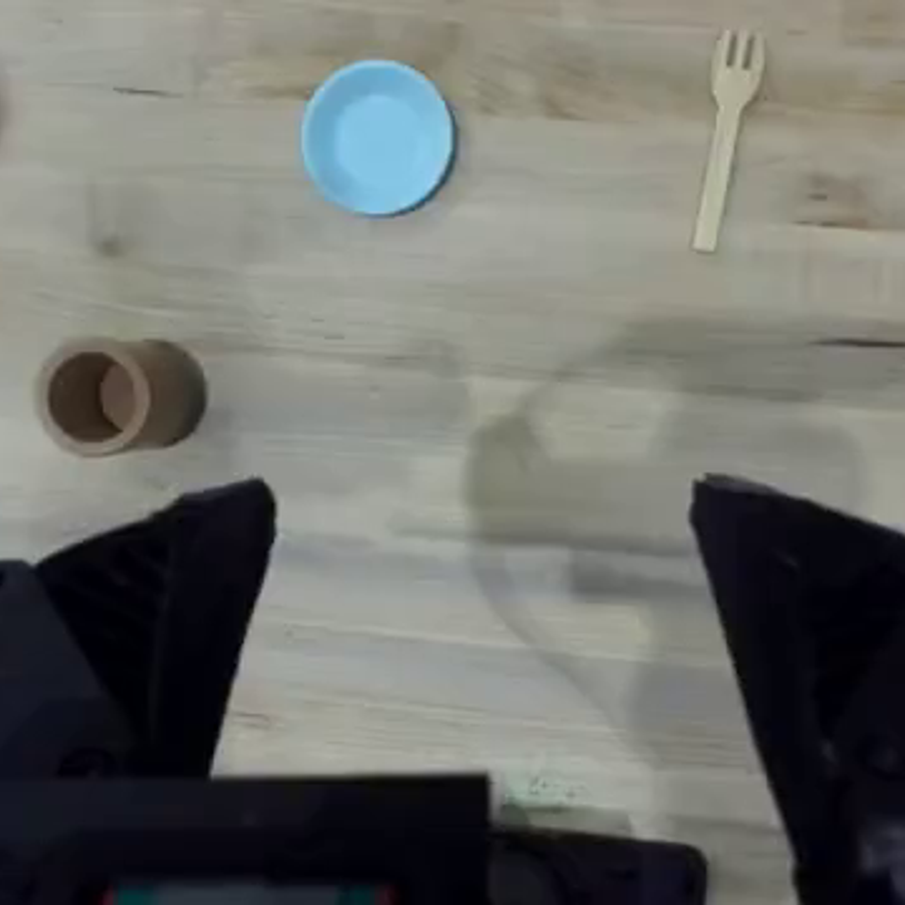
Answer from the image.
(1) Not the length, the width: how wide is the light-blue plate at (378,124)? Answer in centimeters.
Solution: 7.9
